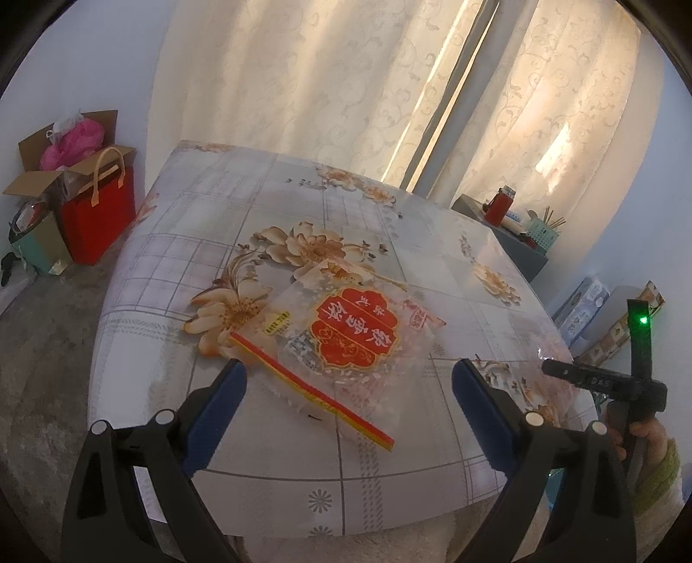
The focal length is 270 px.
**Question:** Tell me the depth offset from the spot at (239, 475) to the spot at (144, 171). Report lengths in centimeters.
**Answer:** The front-to-back separation from the spot at (239, 475) back to the spot at (144, 171) is 62.7 centimeters.

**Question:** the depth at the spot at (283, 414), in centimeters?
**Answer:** The distance between the camera and the spot at (283, 414) comes out to 15.1 centimeters.

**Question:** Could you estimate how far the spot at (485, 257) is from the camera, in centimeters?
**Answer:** The spot at (485, 257) appears at a camera distance of 47.2 centimeters.

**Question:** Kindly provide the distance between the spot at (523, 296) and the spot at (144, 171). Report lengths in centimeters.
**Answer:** The straight-line distance between the spot at (523, 296) and the spot at (144, 171) is 126.6 centimeters.

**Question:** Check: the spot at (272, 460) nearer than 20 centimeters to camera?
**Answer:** yes

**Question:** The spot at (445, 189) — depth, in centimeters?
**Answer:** Seen from the camera, the spot at (445, 189) lies at a depth of 105.2 centimeters.

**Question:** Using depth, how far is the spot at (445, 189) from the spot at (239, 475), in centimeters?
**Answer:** Straight-line distance, the spot at (445, 189) to the spot at (239, 475): 119.7 centimeters.

